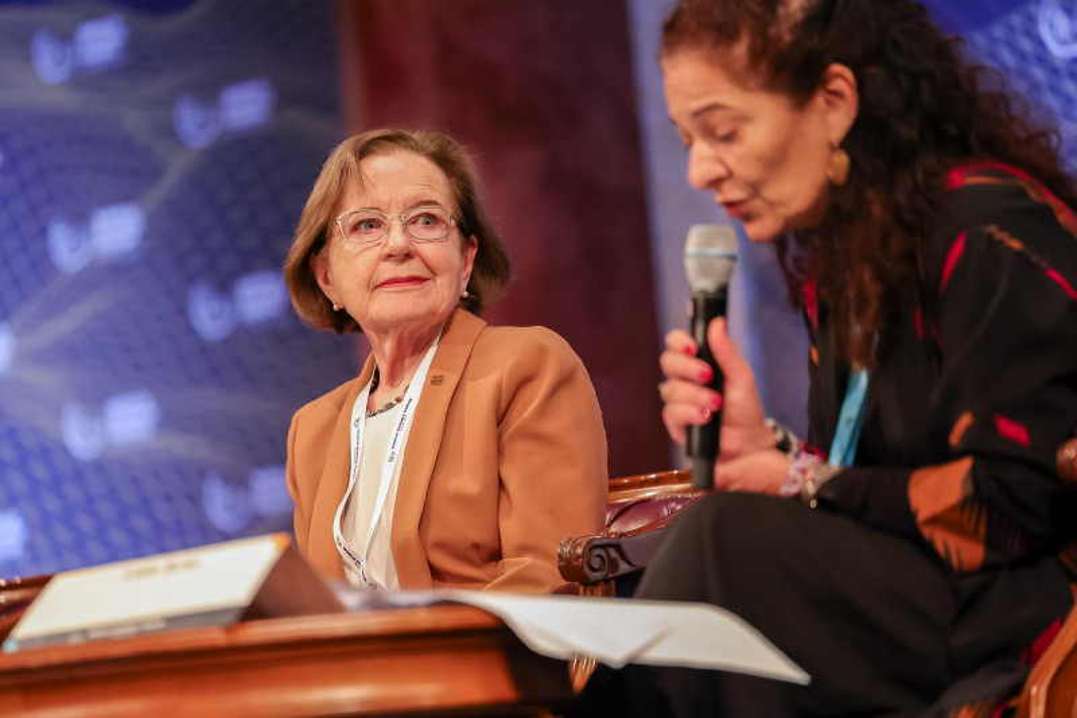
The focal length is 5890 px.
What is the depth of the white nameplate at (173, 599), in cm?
584.3
